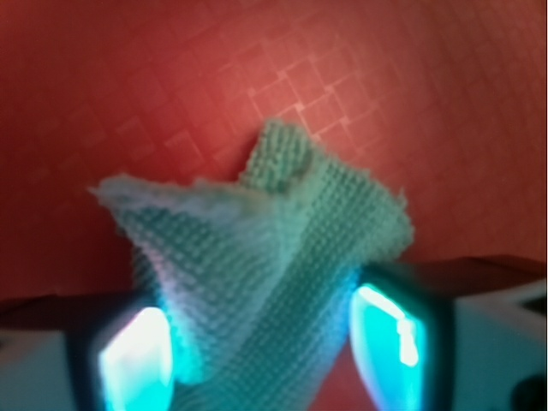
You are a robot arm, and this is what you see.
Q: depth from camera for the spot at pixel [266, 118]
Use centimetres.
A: around 6.8 centimetres
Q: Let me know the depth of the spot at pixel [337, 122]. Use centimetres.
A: around 7.0 centimetres
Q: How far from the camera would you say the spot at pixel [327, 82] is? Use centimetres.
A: around 6.9 centimetres
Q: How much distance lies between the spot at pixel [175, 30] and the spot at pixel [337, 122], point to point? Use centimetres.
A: around 4.4 centimetres
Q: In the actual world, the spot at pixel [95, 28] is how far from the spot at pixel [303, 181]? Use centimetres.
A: around 6.0 centimetres
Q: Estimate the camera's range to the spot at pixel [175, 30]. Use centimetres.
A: around 6.3 centimetres
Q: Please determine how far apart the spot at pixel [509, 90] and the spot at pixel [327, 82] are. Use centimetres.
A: around 5.6 centimetres
